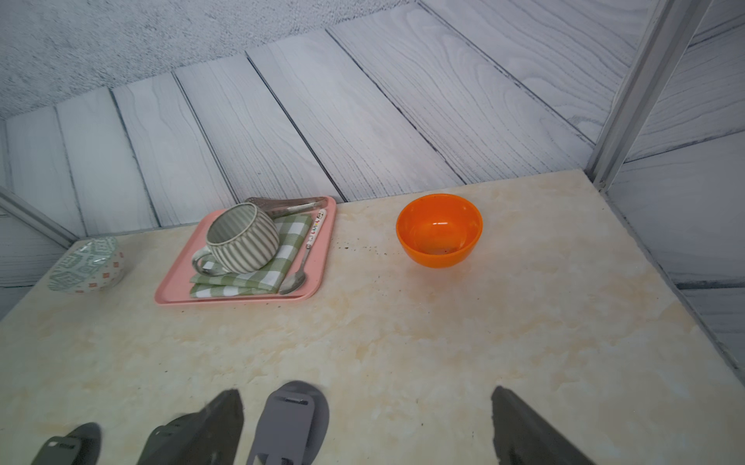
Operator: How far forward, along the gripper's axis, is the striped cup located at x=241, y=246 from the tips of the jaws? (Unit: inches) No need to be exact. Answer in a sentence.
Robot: Ignoring sideways offset, the striped cup located at x=241, y=246 is ahead of the fingertips along the gripper's pointing direction by 11in.
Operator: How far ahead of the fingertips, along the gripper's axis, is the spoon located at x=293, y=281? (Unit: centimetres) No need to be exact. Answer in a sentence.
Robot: Only counting the approach direction, the spoon located at x=293, y=281 is forward of the fingertip plane by 26cm.
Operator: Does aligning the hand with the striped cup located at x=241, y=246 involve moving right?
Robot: No
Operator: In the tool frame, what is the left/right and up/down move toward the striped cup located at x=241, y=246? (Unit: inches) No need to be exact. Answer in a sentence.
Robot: To line the gripper up with the striped cup located at x=241, y=246 in its own frame, it should move 7in left and 3in down.
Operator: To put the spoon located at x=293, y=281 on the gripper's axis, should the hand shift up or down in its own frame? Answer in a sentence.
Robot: For pointing at the spoon located at x=293, y=281, the required vertical shift in gripper coordinates is down.
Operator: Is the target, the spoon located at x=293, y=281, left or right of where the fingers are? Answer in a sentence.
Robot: To reach the spoon located at x=293, y=281, the hand has to go left.
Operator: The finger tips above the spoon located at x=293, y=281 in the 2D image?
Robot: No.
